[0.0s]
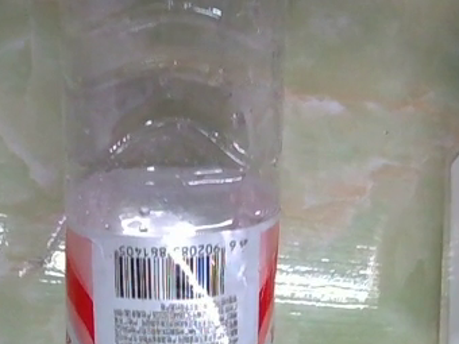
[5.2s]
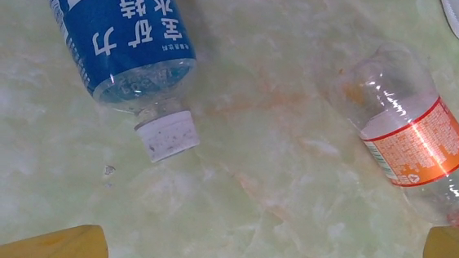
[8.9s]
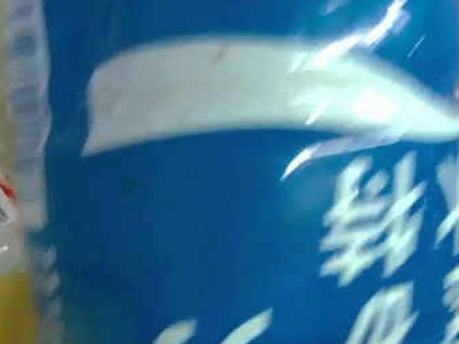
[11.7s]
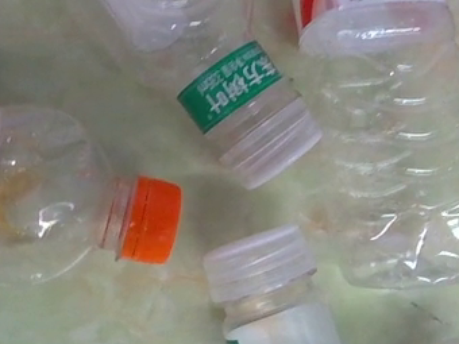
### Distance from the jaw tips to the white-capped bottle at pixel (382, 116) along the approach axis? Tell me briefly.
Still 5.1 inches.

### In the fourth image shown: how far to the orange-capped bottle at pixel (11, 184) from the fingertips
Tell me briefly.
My estimate: 4.1 inches.

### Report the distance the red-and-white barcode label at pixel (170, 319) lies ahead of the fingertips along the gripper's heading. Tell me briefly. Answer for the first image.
0.9 inches or so.

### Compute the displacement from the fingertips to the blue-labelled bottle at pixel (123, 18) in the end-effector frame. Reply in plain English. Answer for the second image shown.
2.7 inches left, 1.6 inches up and 3.5 inches forward in the hand's frame.

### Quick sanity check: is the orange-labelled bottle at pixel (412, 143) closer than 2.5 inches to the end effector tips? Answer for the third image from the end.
no

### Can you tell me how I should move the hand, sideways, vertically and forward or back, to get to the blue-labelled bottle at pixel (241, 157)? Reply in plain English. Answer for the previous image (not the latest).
0.0 inches left, 1.5 inches up and 0.8 inches back from the fingertips.

